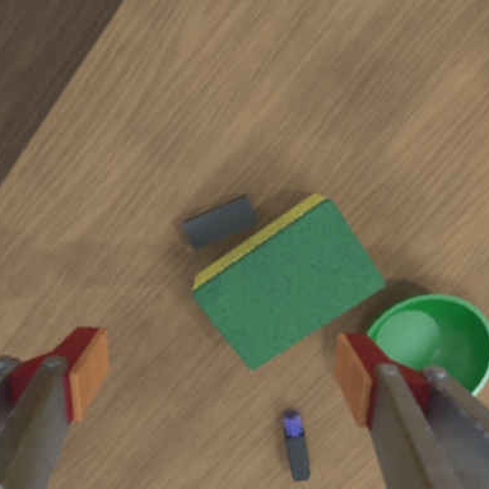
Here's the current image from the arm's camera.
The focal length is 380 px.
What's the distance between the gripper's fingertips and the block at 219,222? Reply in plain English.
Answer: I'd put it at 10.8 cm.
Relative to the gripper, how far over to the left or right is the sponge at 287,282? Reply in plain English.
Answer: For the sponge at 287,282: 3.7 cm right.
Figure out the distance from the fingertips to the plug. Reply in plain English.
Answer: 17.7 cm, roughly.
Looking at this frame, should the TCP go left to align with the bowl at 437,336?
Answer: no
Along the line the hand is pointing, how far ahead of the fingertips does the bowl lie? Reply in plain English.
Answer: Still 11.2 cm.
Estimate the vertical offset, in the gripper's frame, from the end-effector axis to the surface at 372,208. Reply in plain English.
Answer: Move 3.4 cm up.
